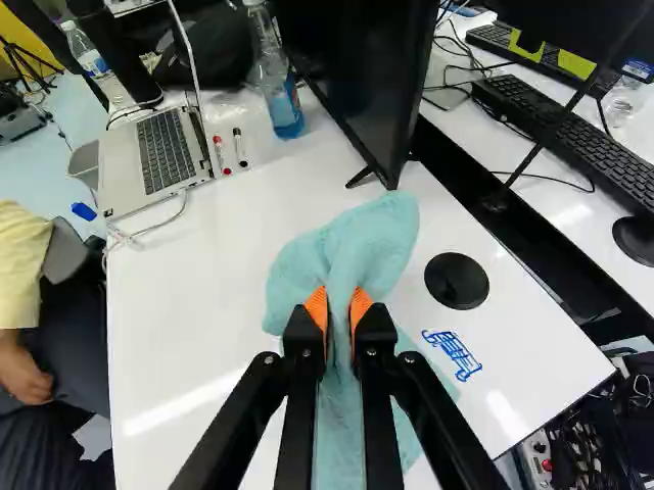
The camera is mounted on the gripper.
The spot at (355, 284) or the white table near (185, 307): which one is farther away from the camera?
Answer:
Probably the white table near (185, 307).
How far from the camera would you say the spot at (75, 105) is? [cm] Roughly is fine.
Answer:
223 centimeters or so.
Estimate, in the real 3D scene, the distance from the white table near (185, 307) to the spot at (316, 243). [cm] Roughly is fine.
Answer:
Roughly 27 centimeters in a straight line.
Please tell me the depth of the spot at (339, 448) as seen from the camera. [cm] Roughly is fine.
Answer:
16 centimeters from the camera.
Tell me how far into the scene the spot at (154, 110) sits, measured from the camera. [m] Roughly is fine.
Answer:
Close to 0.62 meters.
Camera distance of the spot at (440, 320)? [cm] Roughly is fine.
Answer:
Roughly 33 centimeters from the viewpoint.
